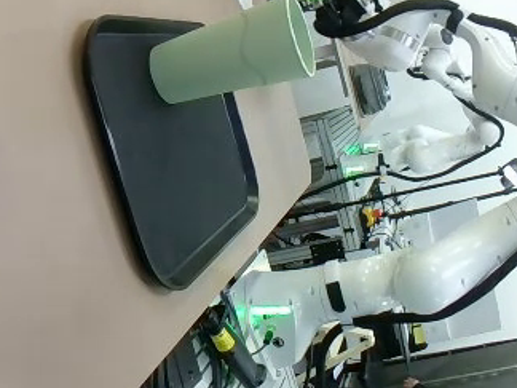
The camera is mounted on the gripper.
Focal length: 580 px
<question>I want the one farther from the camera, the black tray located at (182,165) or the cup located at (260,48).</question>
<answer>the black tray</answer>
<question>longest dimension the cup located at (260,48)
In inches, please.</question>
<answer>~6.3 inches</answer>
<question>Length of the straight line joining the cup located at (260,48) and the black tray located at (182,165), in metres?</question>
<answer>~0.164 metres</answer>
